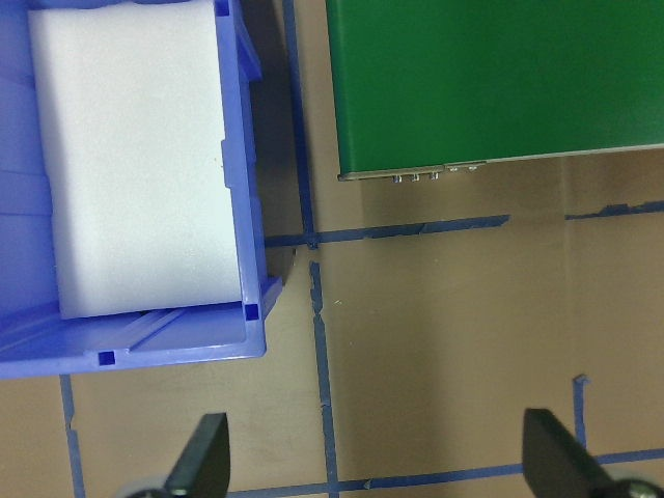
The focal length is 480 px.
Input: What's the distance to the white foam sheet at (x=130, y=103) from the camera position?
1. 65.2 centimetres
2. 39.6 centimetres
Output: 2.
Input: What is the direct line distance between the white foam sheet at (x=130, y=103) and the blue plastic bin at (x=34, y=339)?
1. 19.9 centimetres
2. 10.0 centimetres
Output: 1.
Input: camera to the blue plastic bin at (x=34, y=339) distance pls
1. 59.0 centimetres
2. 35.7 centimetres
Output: 2.
